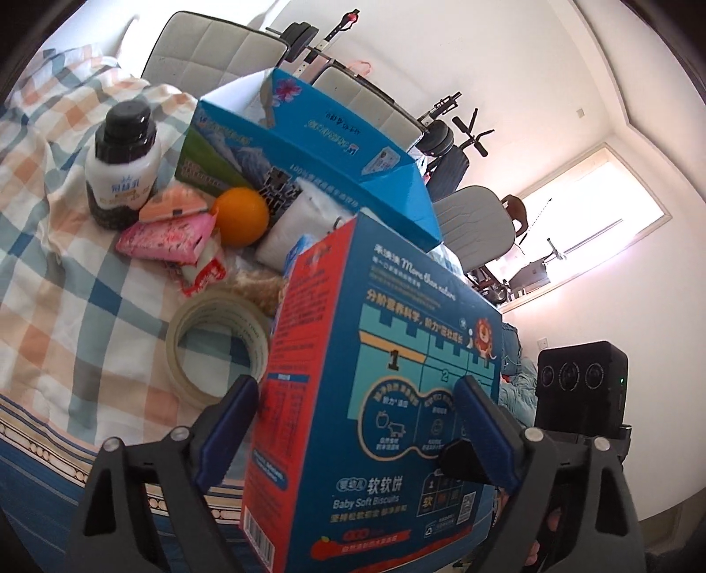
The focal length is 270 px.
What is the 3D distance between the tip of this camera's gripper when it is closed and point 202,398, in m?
0.117

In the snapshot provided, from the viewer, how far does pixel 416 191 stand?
0.441 m

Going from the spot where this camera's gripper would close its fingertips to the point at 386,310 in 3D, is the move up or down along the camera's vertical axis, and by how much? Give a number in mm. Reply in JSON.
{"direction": "up", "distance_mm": 32}

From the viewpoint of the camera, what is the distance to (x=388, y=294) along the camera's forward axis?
100mm

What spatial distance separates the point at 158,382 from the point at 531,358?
2.525 m

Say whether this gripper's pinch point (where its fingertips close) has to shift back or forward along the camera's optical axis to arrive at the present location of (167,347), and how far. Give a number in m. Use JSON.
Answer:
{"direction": "forward", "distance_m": 0.034}

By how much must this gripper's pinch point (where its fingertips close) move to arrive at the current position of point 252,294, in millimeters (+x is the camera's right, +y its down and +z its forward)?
(-87, -42, 91)

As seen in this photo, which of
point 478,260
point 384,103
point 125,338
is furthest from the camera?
point 478,260

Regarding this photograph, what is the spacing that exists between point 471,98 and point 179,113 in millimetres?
2359

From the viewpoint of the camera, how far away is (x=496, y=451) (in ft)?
0.230

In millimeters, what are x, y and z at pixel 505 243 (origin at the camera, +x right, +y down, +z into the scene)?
(667, -257, 1034)

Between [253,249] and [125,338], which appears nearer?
[125,338]

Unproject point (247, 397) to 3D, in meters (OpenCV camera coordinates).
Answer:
(-0.042, 0.037, 0.097)

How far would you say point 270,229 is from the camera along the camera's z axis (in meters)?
0.287

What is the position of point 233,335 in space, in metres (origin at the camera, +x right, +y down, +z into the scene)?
(-0.108, 0.030, 0.226)

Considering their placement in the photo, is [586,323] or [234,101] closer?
[234,101]

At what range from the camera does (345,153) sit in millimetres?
451

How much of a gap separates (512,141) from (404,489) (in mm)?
2860

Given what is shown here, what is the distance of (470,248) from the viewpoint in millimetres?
1140

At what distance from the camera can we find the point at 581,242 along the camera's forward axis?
93.28 inches

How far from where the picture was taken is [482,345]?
0.442 ft

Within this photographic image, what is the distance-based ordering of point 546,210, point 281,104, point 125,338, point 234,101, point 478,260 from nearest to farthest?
point 125,338 → point 234,101 → point 281,104 → point 478,260 → point 546,210

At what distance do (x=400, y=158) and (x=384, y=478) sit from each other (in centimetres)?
52.6

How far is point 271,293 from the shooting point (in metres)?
0.227

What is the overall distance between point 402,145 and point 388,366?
2.821 ft

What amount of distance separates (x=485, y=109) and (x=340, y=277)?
259.9 cm

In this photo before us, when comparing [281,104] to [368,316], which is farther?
[281,104]
